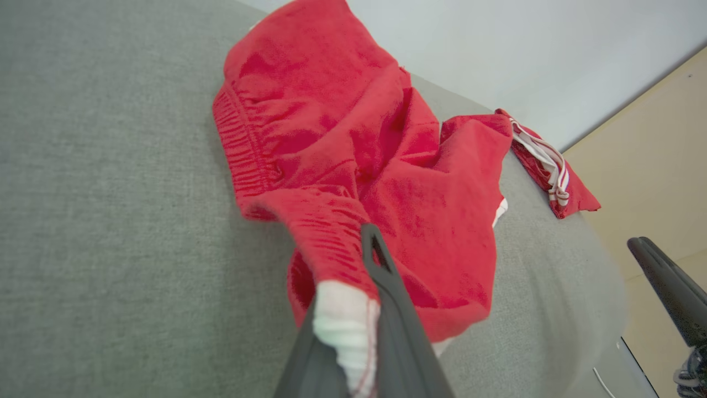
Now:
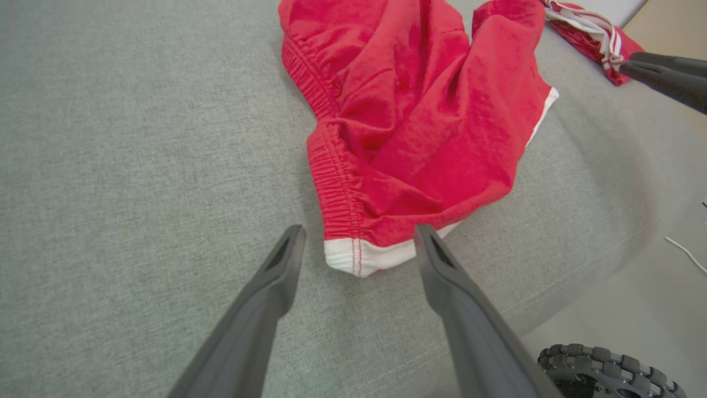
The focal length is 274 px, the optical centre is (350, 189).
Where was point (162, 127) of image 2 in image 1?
out of view
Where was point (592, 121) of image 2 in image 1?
[534, 260]
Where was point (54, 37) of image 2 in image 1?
out of view
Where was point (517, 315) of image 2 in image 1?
out of view
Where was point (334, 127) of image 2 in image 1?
moved
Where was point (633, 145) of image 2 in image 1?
[569, 291]
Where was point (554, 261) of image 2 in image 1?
out of view
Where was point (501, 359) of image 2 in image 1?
on the gripper
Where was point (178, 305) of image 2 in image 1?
out of view
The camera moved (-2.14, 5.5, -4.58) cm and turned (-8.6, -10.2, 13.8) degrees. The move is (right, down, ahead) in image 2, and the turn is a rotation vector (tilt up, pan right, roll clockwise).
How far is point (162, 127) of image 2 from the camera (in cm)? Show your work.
In image 1: out of view, so can't triangulate
Depth ≈ 15.7 cm
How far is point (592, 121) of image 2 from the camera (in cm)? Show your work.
In image 1: (534, 260)
Lens distortion: too large to triangulate
Depth ≈ 28.4 cm
